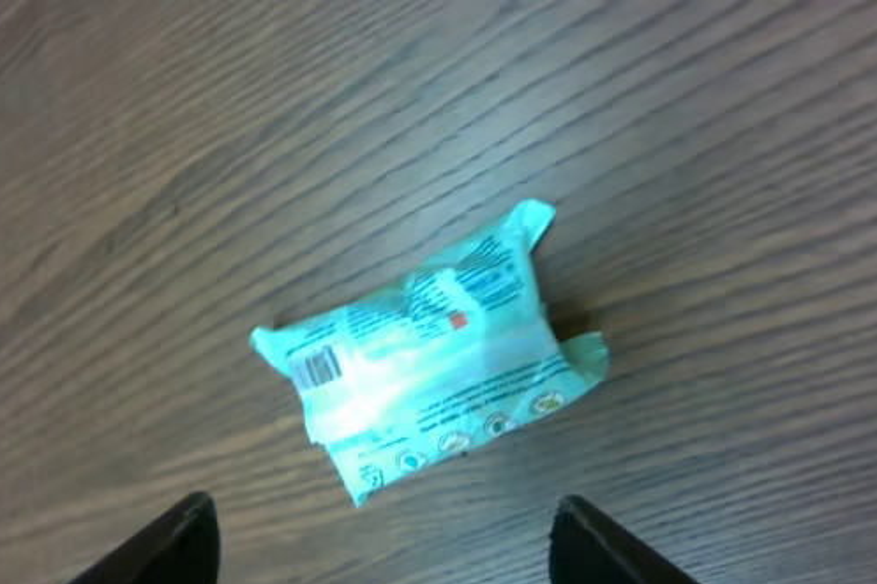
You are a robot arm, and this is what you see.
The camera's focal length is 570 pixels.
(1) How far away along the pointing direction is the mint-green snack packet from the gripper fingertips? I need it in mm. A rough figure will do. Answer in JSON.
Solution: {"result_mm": 105}
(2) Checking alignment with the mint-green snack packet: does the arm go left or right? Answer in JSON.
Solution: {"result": "right"}
